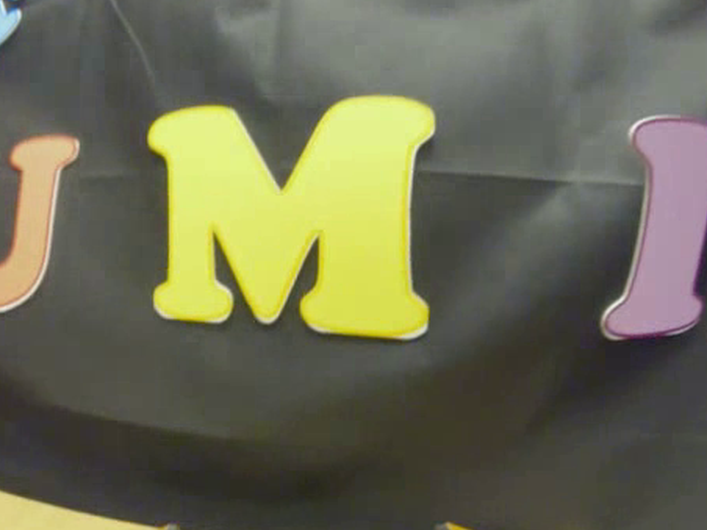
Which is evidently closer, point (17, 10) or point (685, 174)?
point (685, 174)

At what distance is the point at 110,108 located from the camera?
2.058ft

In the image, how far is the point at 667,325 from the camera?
21.22 inches

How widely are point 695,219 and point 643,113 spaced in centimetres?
16.4

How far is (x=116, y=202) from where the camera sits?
0.619m

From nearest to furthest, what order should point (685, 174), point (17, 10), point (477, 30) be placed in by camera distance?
point (685, 174) < point (477, 30) < point (17, 10)

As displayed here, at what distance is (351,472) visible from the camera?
0.598 m

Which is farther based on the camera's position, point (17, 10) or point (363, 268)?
point (17, 10)

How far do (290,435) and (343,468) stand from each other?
0.087m

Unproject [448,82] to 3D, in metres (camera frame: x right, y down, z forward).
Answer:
(0.119, -0.257, 0.574)

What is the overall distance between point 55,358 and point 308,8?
655 mm

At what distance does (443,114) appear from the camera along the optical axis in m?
0.570

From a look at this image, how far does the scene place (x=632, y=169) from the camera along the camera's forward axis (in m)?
0.532

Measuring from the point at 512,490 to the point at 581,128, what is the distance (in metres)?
0.534

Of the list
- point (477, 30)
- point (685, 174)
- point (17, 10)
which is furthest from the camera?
point (17, 10)

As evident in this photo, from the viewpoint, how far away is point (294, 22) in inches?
23.56

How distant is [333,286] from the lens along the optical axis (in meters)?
0.580

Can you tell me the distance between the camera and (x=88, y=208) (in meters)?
0.619

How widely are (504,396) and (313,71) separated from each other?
20.18 inches

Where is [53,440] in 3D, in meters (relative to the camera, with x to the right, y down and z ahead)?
(-0.452, 0.291, 0.615)

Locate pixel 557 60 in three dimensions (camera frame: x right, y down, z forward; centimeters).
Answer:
(26.9, -30.8, 56.5)

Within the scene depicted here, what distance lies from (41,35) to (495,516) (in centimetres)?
111.4
